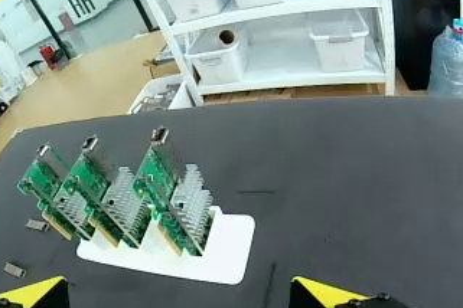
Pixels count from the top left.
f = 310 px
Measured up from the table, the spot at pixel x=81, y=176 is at 13 cm.
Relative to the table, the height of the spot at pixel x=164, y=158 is 13 cm.
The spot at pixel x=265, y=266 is 0 cm above the table.
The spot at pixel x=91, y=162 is 13 cm above the table.
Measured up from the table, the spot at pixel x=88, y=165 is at 13 cm.
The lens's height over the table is 27 cm.
